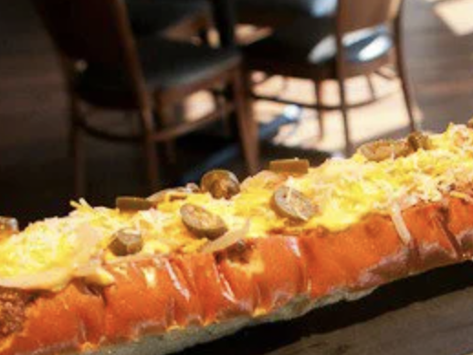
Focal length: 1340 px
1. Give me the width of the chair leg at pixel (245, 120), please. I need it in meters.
Around 0.046 m.
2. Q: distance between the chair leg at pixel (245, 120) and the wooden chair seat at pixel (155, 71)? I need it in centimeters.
Around 37.1 cm.
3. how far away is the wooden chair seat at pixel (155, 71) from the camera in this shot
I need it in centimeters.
Around 326.1 cm.
